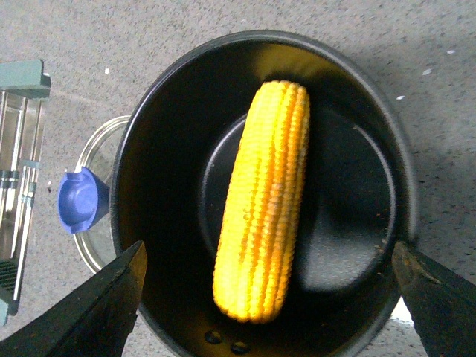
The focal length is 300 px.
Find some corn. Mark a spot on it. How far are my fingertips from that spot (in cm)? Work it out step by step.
Where the fingertips would meet: pixel (261, 248), depth ≈ 10.0 cm
Corn: pixel (251, 274), depth ≈ 17.7 cm
Forward = object depth - fingertip depth = 17.7 - 10.0 = 7.7 cm
Right of the fingertips ≈ 0.0 cm
Down from the fingertips ≈ 3.3 cm
Distance = sqrt(forward^2 + right^2 + down^2) = sqrt(7.7^2 + 0.0^2 + 3.3^2) = 8.4 cm
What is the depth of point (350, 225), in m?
0.190
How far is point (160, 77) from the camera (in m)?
0.171
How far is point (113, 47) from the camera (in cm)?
33.4
